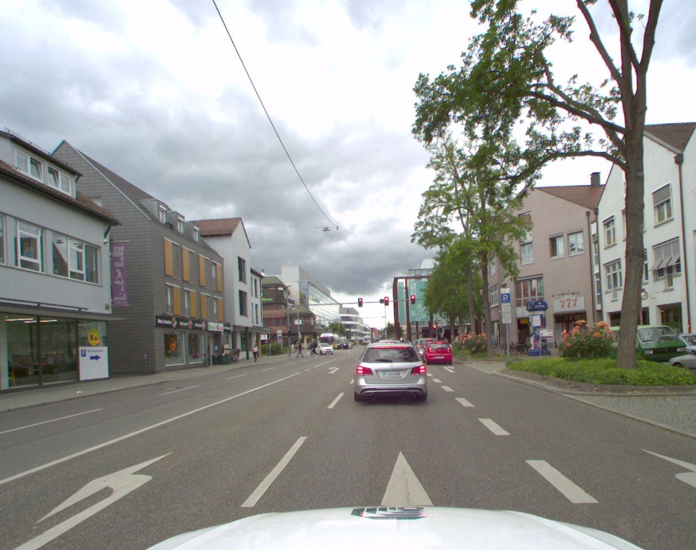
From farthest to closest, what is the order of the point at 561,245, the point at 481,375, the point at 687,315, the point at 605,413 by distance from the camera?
the point at 561,245, the point at 687,315, the point at 481,375, the point at 605,413

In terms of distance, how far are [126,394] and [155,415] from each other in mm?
7108

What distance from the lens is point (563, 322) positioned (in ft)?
140

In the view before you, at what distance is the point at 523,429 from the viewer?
6.95 meters

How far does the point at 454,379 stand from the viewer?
1610 centimetres

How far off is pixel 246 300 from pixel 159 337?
1787cm

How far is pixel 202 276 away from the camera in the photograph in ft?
113

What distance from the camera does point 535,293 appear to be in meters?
42.8

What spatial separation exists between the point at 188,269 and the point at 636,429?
98.7 ft

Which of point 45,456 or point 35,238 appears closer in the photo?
point 45,456

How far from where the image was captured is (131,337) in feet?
88.0

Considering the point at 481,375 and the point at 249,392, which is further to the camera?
the point at 481,375

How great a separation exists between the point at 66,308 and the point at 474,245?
21.3m

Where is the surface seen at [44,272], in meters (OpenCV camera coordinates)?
(-12.42, 0.03, 19.49)

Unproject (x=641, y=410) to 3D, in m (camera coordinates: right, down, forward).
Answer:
(5.88, 2.65, 8.17)

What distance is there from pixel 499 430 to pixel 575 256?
1497 inches

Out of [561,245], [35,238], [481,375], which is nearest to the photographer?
[481,375]

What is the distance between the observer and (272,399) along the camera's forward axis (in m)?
11.5

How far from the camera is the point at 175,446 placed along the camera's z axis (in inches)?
251

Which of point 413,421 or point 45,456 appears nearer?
point 45,456

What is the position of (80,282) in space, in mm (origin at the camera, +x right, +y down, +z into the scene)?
(-12214, 457, 21563)

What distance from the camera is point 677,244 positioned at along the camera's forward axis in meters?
25.9

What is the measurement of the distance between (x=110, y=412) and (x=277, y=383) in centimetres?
647
